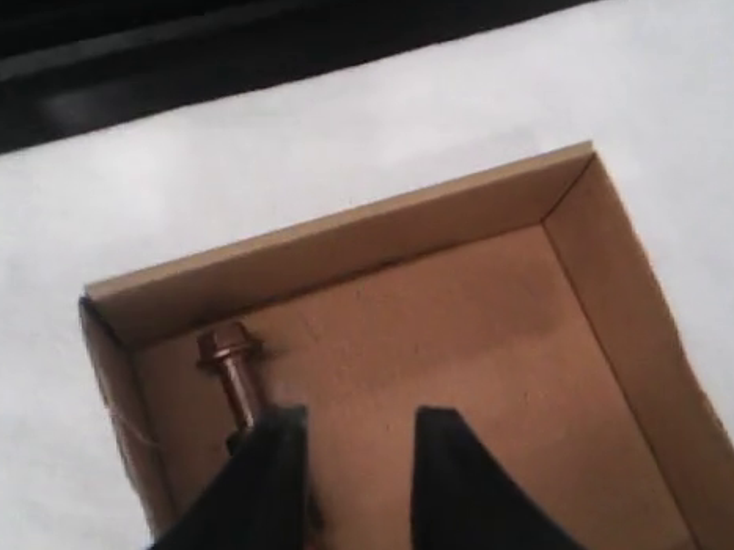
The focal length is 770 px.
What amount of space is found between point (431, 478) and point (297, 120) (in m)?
0.20

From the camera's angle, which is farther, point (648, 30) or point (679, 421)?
point (648, 30)

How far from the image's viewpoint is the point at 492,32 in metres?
0.30

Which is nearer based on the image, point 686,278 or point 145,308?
point 145,308

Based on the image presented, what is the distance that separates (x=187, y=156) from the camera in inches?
10.55

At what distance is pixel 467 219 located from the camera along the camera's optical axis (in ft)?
0.81

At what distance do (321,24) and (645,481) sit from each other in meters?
0.19

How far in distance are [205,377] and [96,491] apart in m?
0.04

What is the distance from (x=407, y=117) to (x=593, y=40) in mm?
86

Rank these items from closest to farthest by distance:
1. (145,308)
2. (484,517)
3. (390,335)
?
(484,517) → (145,308) → (390,335)

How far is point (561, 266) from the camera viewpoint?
0.27 m

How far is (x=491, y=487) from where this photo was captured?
92 millimetres

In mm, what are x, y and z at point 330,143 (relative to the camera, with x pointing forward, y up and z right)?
(278, 47, -13)

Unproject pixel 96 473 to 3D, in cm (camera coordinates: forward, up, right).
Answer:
(22.9, -5.8, -7.9)

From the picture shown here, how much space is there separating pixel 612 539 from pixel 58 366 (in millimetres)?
178

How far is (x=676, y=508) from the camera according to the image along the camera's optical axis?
0.822 ft

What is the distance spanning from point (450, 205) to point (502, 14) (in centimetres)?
11.9

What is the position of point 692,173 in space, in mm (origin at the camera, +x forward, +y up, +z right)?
(295, 38, 122)

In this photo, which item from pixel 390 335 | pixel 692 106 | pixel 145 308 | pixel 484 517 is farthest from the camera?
pixel 692 106

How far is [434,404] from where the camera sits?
9.84 inches

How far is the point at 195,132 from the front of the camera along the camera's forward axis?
0.890ft

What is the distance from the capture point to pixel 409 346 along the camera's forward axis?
0.25 metres

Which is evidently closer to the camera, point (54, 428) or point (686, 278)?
point (54, 428)
